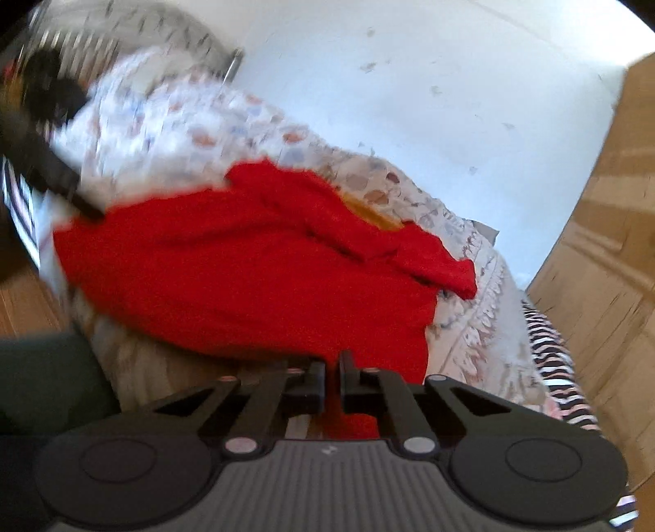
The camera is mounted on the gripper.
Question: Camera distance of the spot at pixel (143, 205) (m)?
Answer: approximately 0.308 meters

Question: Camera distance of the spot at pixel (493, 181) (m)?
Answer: approximately 1.399 meters

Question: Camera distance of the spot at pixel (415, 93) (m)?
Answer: approximately 1.400 meters

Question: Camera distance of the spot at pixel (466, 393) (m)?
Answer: approximately 0.077 meters

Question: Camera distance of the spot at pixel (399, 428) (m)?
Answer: approximately 0.061 meters

